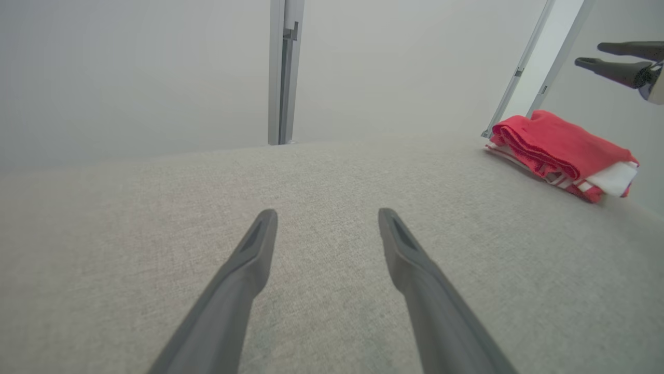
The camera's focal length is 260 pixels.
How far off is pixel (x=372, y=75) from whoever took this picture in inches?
27.2 inches
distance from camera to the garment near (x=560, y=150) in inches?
13.2 inches
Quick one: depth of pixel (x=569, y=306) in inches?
6.3 inches
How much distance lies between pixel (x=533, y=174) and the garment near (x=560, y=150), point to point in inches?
1.8 inches
